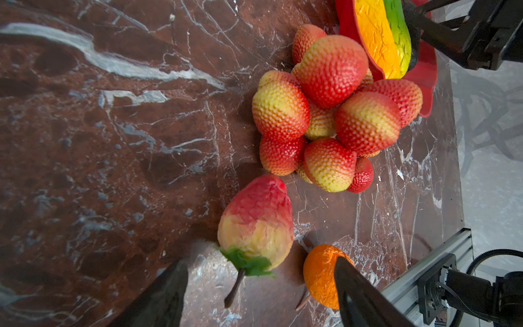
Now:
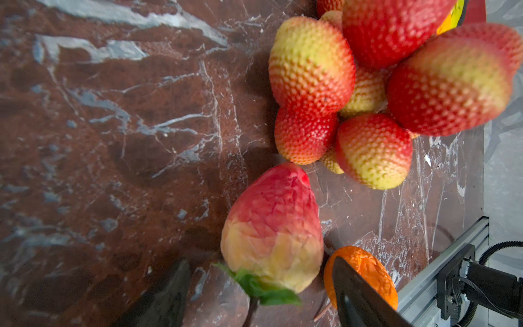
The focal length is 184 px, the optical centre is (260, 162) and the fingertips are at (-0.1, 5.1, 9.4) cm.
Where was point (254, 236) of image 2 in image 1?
[241, 223]
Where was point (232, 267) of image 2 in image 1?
[225, 247]
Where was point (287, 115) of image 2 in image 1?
[267, 139]
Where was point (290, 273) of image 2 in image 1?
[266, 249]
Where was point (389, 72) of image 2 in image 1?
[336, 110]
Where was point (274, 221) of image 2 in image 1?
[255, 212]
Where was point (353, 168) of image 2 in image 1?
[313, 176]
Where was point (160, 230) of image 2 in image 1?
[173, 223]
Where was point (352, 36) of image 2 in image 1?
[306, 89]
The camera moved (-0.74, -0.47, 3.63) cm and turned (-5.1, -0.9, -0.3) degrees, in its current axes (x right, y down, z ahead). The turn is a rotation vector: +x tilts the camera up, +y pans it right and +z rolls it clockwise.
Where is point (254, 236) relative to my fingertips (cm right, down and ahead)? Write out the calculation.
In image 1: (241, 223)
Lens distortion: small
Without the rotation = (241, 223) rotated by (5.1, 0.9, 0.3) degrees = (244, 205)
Parallax in y = 205 - 236 = -31 px
Pixels from centre = 205 - 162 = 43 px
Depth = (focal length × move down - pixels from centre × move ahead) / parallax = (184 × (-0.47) - 43 × 3.63) / (-31) = (-86.48 - 156.09) / (-31) = -242.57 / (-31) = 7.8 cm
Right of the camera ≈ -0.3 cm
Down from the camera ≈ 2.9 cm
From the fingertips = (right, down, depth) - fingertips = (-0.3, 2.9, 7.8) - (-0.1, 5.1, 9.4) = (-0.2, -2.2, -1.6) cm
Between the fingers? no
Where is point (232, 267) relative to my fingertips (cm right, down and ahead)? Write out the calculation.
In image 1: (225, 247)
Lens distortion: small
Without the rotation = (225, 247) rotated by (5.1, 0.9, 0.3) degrees = (229, 227)
Parallax in y = 227 - 267 = -40 px
Pixels from centre = 227 - 162 = 65 px
Depth = (focal length × move down - pixels from centre × move ahead) / parallax = (184 × (-0.47) - 65 × 3.63) / (-40) = (-86.48 - 235.95) / (-40) = -322.43 / (-40) = 8.1 cm
Right of the camera ≈ -1.2 cm
Down from the camera ≈ 4.3 cm
From the fingertips = (right, down, depth) - fingertips = (-1.2, 4.3, 8.1) - (-0.1, 5.1, 9.4) = (-1.1, -0.8, -1.3) cm
Between the fingers? maybe
